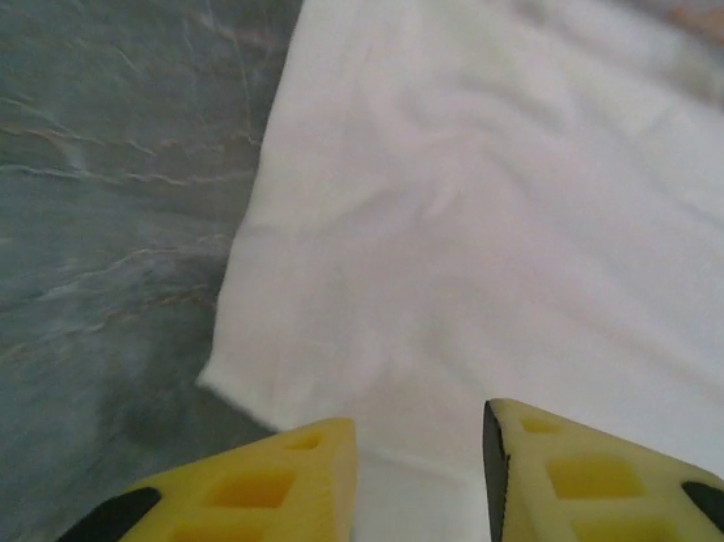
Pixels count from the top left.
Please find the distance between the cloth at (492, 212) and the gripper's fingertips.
3.9in
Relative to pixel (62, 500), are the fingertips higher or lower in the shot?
higher
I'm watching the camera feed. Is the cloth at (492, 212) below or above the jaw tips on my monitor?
above
